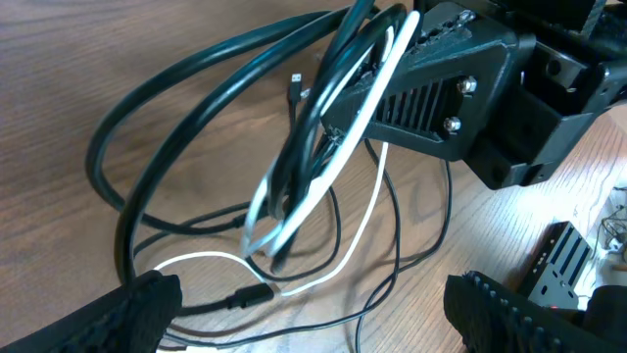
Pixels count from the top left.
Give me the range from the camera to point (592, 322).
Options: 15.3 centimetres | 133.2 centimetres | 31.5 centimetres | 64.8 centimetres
31.5 centimetres
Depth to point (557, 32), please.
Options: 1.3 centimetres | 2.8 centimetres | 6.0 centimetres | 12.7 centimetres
12.7 centimetres
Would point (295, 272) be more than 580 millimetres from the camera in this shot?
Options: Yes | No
No
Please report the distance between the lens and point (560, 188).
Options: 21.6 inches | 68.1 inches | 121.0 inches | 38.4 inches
21.6 inches
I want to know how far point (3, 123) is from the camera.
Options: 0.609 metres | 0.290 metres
0.290 metres
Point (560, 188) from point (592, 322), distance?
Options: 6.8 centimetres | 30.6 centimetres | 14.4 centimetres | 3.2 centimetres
30.6 centimetres
